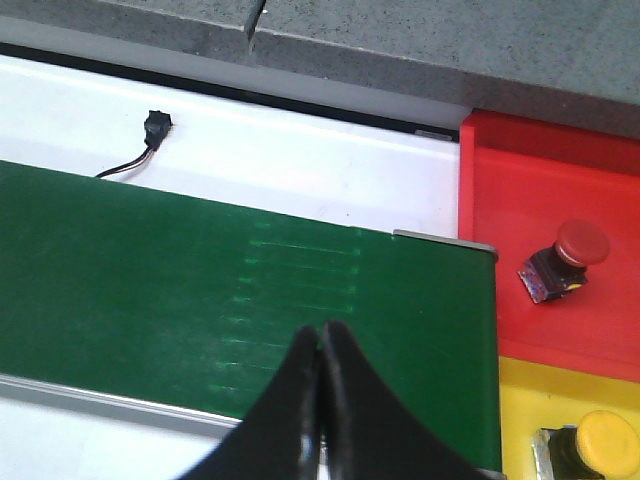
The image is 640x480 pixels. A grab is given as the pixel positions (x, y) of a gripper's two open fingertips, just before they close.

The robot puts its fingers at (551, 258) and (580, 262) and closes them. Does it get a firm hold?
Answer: No

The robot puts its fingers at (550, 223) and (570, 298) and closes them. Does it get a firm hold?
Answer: Yes

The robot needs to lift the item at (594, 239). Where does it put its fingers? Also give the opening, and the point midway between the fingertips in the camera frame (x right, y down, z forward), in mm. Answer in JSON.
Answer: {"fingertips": [[533, 234], [596, 287]], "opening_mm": 60, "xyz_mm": [196, 25, 393]}

